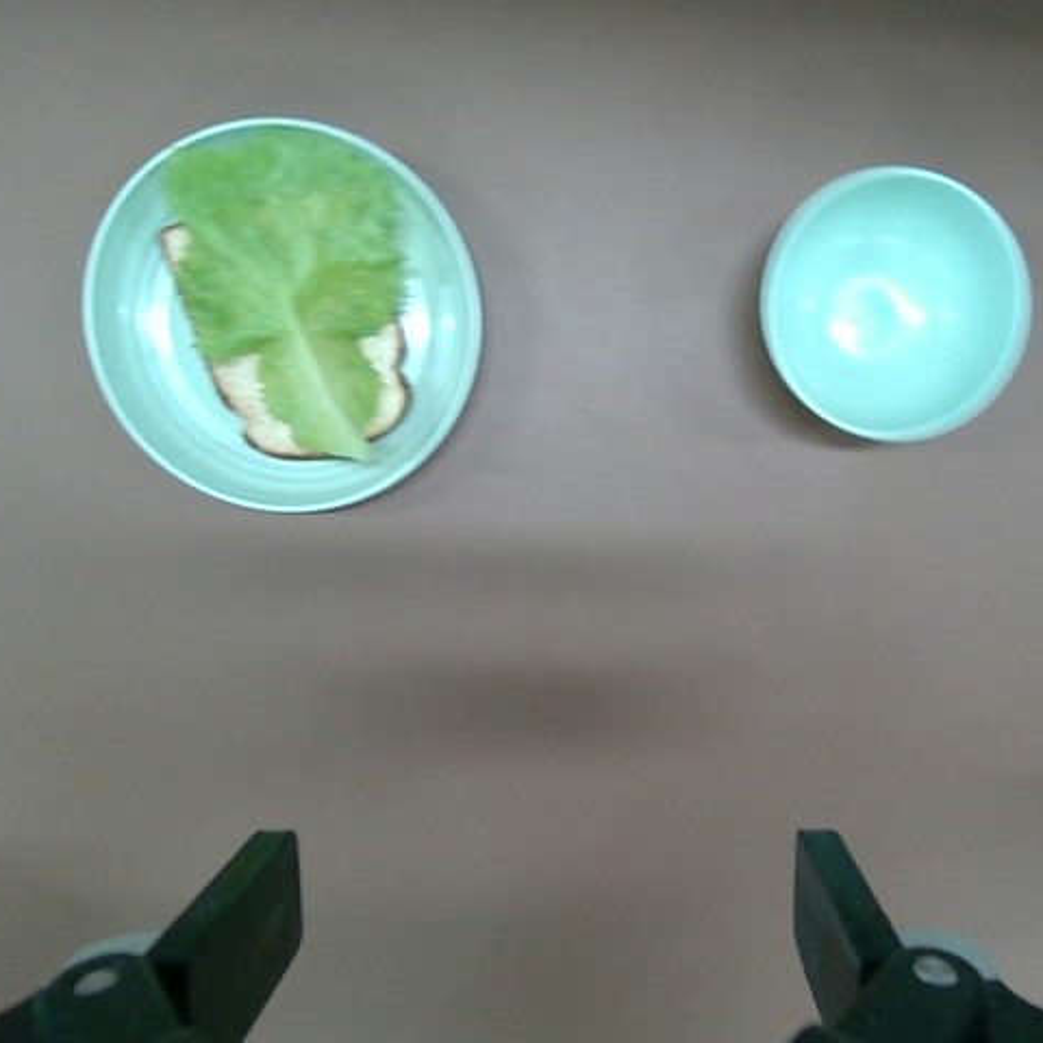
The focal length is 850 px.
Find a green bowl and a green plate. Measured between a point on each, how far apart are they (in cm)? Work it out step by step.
Green bowl: pixel (896, 305), depth: about 46.2 cm
Green plate: pixel (120, 261), depth: about 42.9 cm
Difference in the image plane: about 41.0 cm
Depth difference = 46.2 - 42.9 = 3.3 cm
Distance = sqrt(difference in the image plane^2 + depth difference^2) = sqrt(41.0^2 + 3.3^2) = 41.1 cm
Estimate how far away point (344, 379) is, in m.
0.428
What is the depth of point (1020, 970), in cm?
53.6
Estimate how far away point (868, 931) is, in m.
0.115
